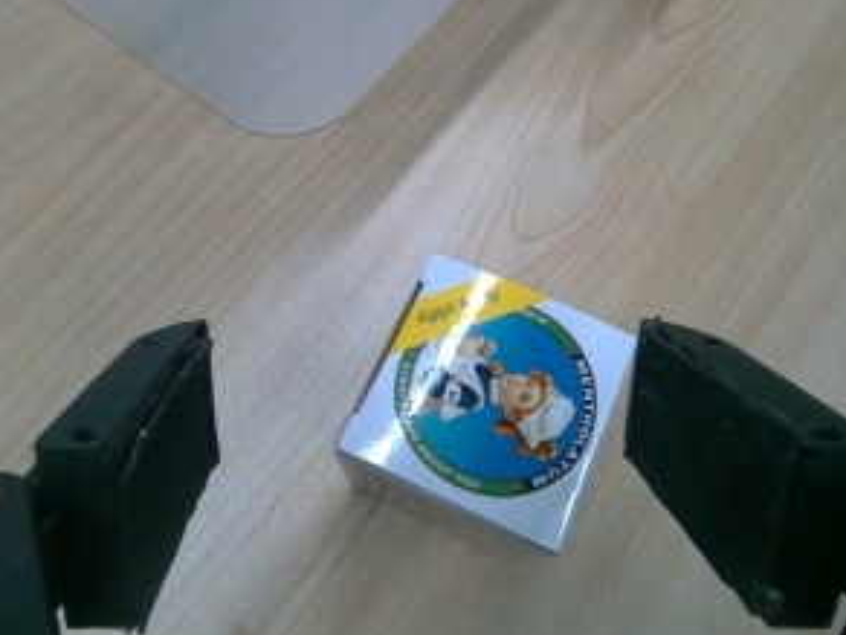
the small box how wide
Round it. ~0.04 m
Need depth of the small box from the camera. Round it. ~0.12 m
